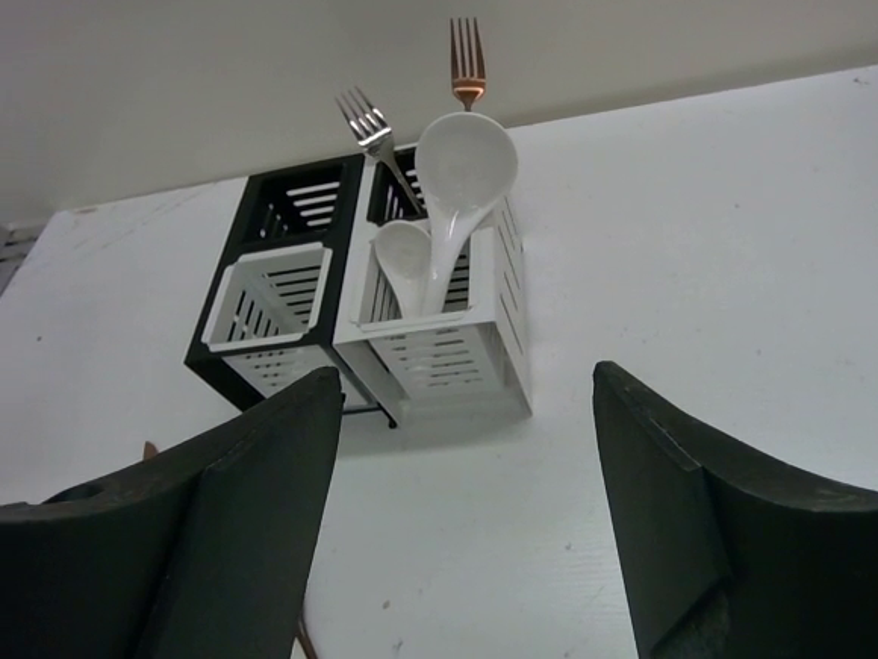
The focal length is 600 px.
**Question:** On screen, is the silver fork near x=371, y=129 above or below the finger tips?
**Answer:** above

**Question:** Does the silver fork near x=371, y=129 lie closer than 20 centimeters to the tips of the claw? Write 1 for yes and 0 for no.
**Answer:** 0

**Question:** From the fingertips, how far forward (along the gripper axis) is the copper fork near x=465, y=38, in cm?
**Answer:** 35.5

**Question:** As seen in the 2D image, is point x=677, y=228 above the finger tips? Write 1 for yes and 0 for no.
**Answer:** 1

